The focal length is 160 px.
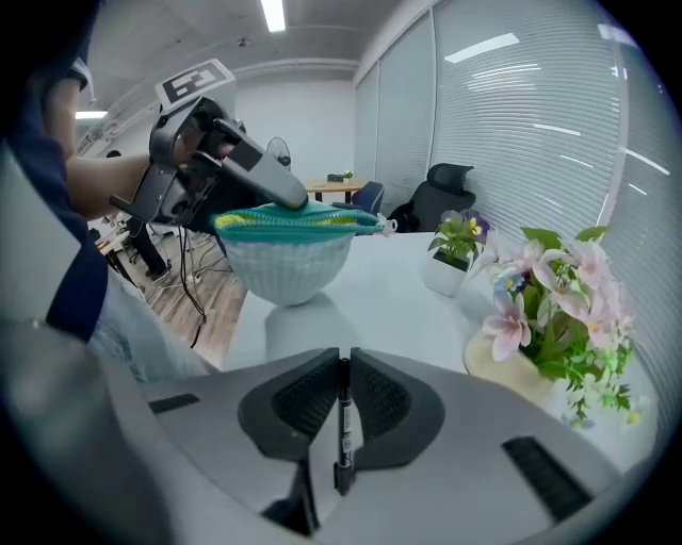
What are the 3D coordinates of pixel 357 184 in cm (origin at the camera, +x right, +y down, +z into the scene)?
(12.8, -87.2, 153.3)

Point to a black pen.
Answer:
(343,424)

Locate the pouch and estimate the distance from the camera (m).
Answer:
[290, 251], 0.139 m

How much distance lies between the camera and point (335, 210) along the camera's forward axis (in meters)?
0.155

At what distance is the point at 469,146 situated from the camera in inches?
25.15

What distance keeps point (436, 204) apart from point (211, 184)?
0.967 m

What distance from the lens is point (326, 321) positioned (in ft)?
0.779

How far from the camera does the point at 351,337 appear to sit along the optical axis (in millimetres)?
215

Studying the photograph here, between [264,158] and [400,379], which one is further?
[264,158]

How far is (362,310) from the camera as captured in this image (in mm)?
257

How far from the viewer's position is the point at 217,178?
123 mm

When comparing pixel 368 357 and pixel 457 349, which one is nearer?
pixel 368 357

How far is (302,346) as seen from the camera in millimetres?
201

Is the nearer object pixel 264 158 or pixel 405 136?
pixel 264 158

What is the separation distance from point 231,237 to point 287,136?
3.315 meters

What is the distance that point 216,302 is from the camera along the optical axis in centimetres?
122.2

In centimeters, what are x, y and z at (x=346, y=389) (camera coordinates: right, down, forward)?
(0.1, 8.7, 10.1)

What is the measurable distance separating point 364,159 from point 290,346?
8.842ft

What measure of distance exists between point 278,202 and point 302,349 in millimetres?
179
